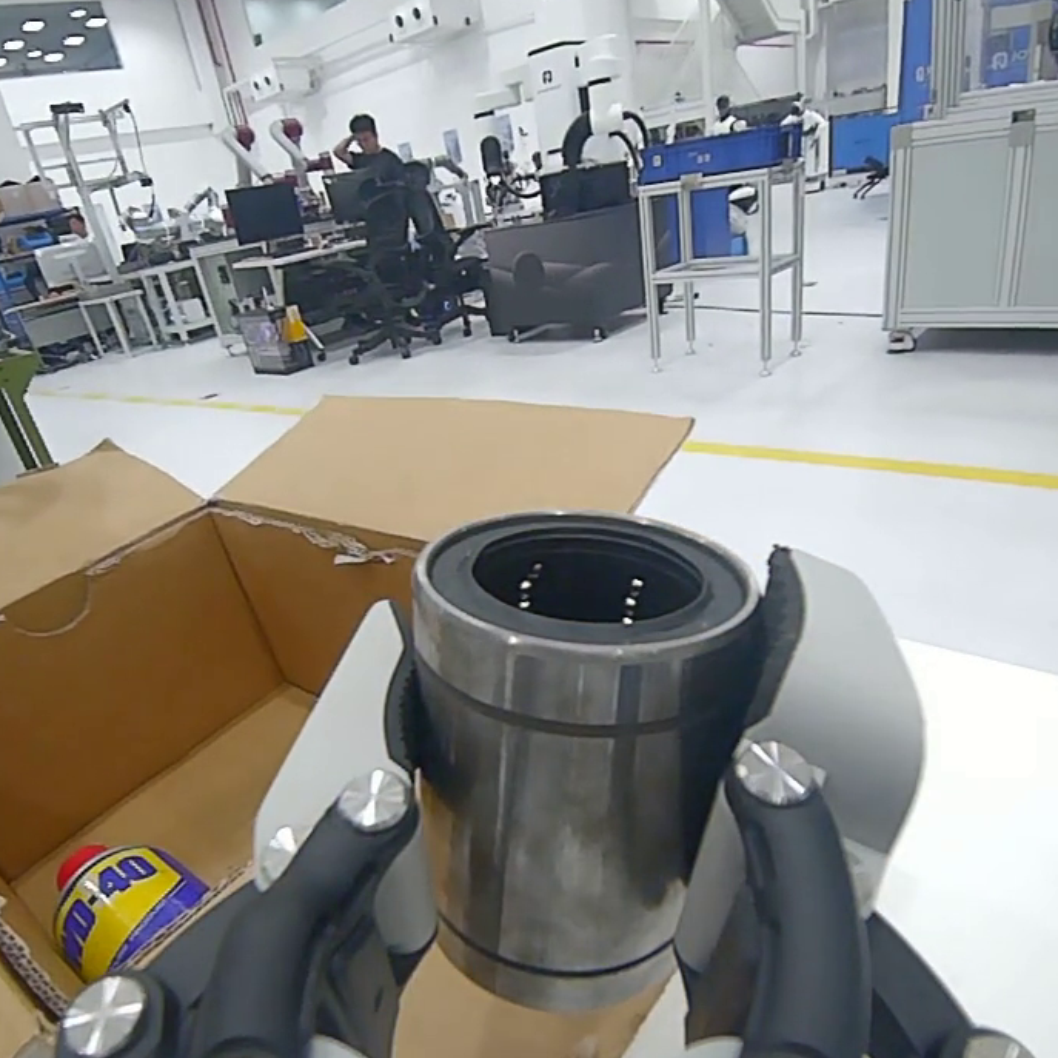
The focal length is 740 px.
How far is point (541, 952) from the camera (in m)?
0.112
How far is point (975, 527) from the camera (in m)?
1.705
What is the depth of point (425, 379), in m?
3.731
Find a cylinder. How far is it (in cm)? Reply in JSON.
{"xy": [589, 656], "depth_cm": 8.9}
